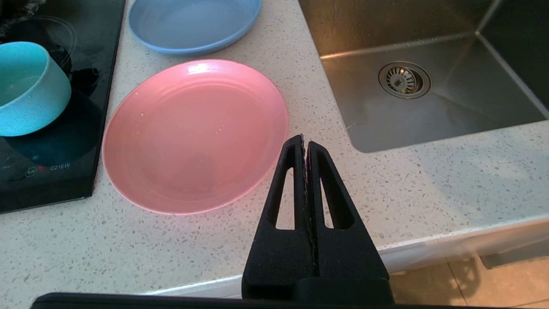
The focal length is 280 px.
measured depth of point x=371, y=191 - 27.6 centimetres
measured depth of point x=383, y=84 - 62.4 centimetres
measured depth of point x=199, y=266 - 24.5 centimetres
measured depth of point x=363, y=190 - 27.6 centimetres
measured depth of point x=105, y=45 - 39.6 centimetres
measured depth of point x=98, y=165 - 29.8 centimetres
